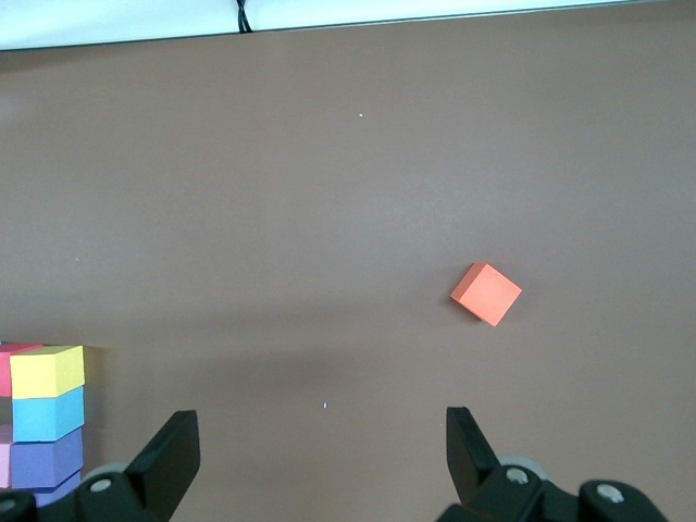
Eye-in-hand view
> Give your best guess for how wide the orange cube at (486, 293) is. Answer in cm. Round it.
7
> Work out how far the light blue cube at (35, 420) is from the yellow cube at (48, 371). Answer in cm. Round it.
7
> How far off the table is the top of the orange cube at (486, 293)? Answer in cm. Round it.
6
